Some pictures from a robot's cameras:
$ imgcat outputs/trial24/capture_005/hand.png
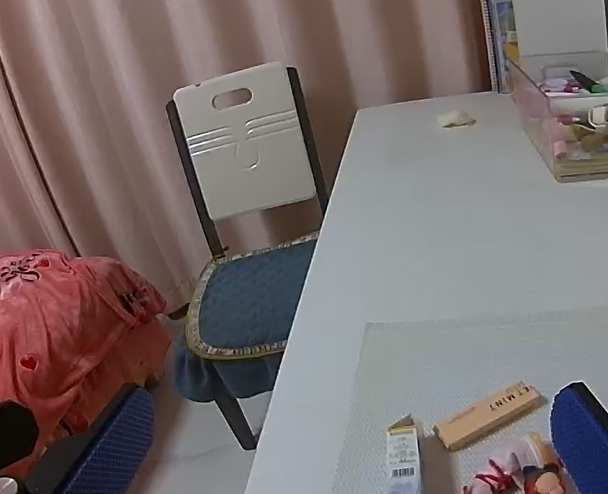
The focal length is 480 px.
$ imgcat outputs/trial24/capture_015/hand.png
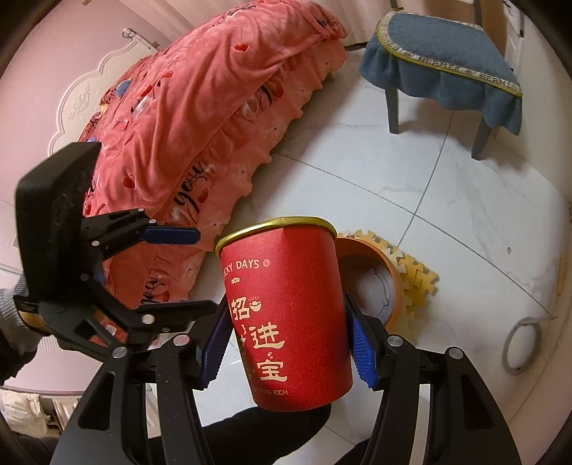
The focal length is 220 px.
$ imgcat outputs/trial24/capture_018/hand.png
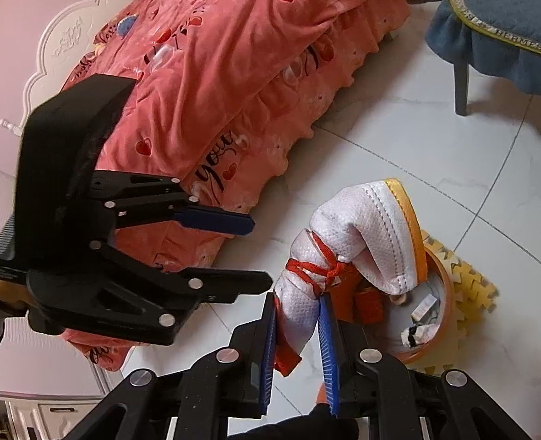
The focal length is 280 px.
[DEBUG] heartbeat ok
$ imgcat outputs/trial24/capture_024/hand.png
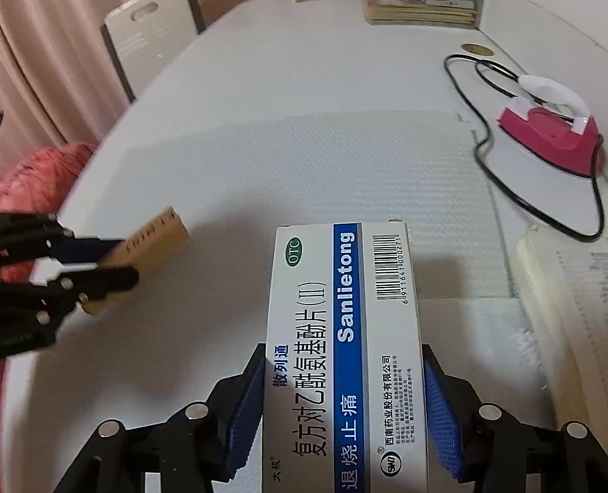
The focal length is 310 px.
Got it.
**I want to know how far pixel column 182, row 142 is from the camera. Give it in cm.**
around 28.8 cm

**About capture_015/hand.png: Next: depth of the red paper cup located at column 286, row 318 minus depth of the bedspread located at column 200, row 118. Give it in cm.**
around -45.0 cm

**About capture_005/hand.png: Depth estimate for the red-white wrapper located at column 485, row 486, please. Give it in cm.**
around 30.1 cm

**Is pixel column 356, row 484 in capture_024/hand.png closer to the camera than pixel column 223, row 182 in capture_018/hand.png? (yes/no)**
yes

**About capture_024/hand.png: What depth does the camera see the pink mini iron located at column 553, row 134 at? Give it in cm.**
around 17.3 cm

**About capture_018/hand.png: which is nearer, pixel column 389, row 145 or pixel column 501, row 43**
pixel column 501, row 43

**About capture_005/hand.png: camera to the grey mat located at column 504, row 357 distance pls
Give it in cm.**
around 43.3 cm

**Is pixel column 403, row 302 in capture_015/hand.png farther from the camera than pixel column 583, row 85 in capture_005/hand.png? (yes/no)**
no

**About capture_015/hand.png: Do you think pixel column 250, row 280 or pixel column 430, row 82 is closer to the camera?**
pixel column 250, row 280

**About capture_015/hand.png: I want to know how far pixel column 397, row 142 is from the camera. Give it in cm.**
around 71.1 cm

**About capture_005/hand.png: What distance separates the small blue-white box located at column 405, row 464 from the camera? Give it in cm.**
around 32.7 cm

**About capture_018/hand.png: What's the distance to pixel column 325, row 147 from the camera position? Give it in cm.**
around 95.8 cm

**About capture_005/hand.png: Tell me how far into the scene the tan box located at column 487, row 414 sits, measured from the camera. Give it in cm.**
around 36.8 cm

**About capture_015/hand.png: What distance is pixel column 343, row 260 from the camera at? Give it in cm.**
around 59.1 cm

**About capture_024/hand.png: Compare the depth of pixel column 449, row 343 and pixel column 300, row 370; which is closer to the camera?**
pixel column 300, row 370

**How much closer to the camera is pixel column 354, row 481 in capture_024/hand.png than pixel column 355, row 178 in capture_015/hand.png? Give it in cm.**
68.1 cm

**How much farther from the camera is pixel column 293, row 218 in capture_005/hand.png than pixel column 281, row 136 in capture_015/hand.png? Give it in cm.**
70.1 cm

